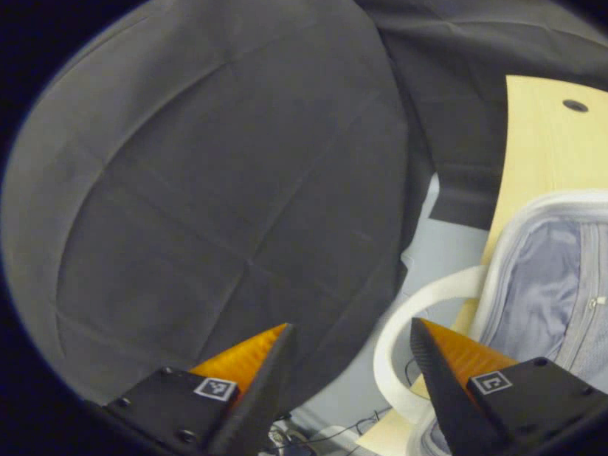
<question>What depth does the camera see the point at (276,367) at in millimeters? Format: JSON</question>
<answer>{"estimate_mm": 95}</answer>
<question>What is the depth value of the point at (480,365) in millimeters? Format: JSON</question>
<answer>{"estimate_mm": 63}</answer>
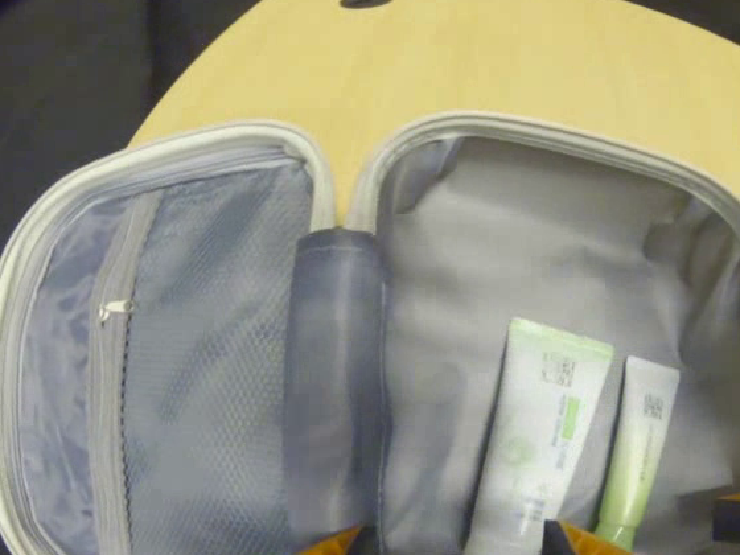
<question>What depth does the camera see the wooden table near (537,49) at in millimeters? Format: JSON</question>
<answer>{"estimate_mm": 313}</answer>
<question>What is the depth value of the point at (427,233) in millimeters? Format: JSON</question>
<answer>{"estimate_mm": 230}</answer>
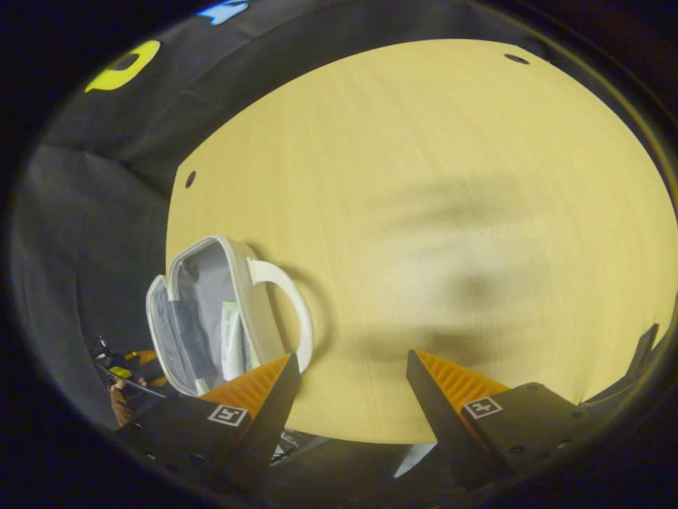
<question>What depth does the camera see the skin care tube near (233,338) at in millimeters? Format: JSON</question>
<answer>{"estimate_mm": 295}</answer>
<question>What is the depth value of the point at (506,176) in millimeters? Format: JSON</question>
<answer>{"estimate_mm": 172}</answer>
